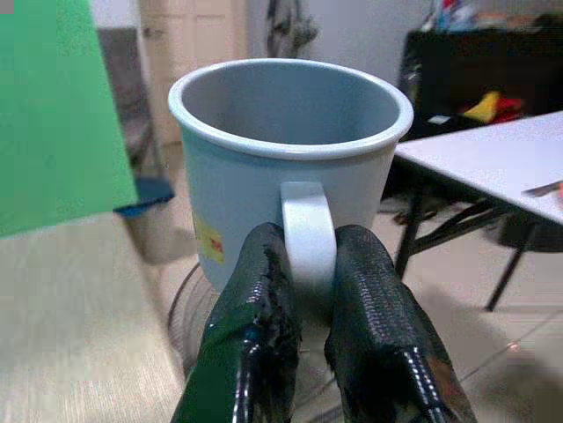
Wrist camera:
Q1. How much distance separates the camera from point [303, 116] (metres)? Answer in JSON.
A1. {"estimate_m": 0.152}

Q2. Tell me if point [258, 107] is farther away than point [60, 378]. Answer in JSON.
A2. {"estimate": false}

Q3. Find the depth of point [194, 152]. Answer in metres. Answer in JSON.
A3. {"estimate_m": 0.106}

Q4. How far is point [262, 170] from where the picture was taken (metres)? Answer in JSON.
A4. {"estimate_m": 0.094}

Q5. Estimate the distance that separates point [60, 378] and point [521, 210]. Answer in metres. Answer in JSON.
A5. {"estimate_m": 0.544}

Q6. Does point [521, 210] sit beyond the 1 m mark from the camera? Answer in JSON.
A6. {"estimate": false}

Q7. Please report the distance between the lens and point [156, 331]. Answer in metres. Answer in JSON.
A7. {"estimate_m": 0.308}

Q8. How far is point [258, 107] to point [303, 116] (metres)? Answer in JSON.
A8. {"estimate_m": 0.020}

